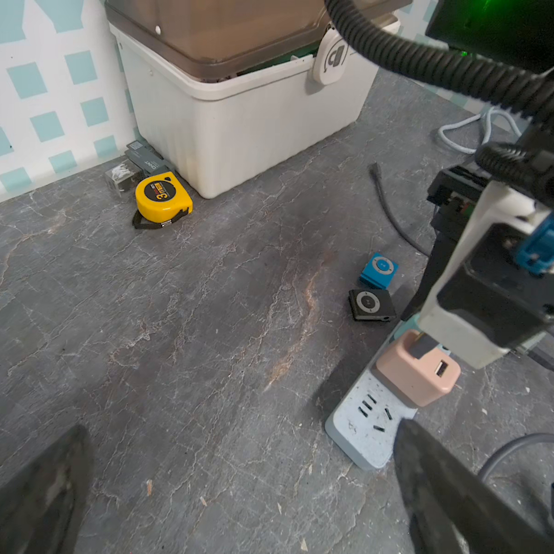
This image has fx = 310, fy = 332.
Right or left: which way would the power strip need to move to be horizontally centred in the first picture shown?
left
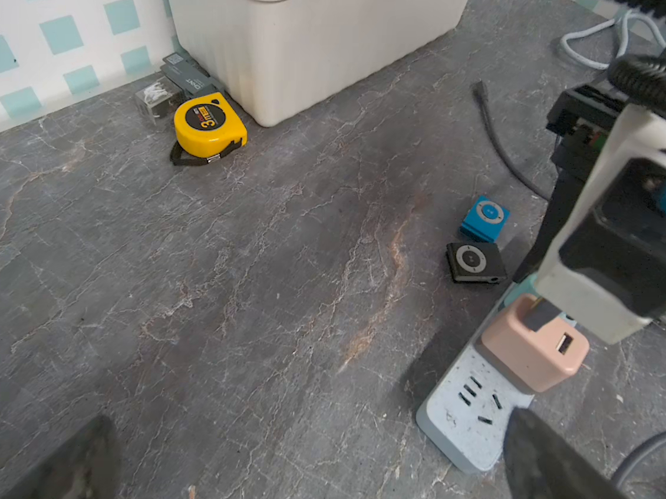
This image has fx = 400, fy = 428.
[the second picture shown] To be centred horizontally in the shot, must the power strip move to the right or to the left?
left
